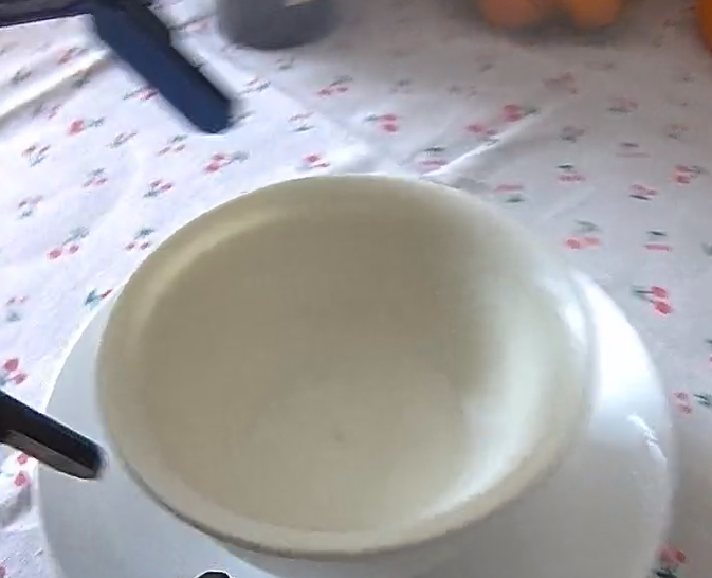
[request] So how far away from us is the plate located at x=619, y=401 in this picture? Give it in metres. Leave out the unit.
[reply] 0.215
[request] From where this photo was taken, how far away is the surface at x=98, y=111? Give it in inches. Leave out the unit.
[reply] 15.4
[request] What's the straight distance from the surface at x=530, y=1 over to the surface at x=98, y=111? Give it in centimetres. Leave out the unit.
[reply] 24.0
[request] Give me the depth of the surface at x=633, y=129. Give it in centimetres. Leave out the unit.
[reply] 38.4
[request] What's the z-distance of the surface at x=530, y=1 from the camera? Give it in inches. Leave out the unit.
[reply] 16.5
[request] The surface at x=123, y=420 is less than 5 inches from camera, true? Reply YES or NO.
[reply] NO.
